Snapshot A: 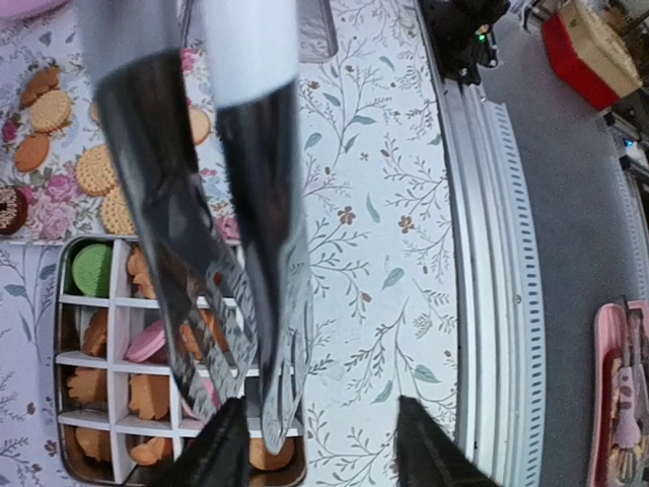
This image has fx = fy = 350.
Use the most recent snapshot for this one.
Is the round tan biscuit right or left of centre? left
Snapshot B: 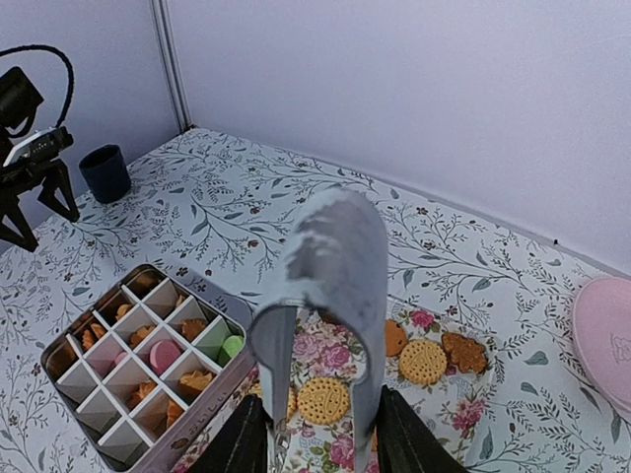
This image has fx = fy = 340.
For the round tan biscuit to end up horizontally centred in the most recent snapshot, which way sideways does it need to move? left
